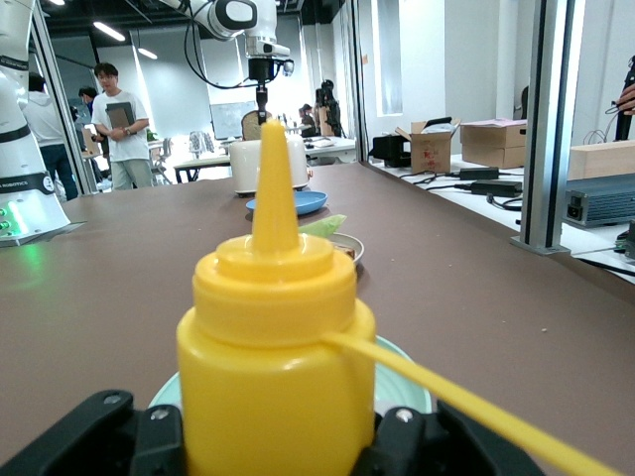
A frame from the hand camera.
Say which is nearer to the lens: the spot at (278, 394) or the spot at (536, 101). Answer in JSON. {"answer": "spot at (278, 394)"}
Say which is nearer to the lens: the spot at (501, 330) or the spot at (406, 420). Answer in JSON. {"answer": "spot at (406, 420)"}
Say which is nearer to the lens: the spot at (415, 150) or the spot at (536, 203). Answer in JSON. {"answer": "spot at (536, 203)"}
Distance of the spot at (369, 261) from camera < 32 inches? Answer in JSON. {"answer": true}
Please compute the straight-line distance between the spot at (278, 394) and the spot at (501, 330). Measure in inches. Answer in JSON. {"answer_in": 13.6}
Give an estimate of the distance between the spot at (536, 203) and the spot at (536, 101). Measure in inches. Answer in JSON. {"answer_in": 5.3}
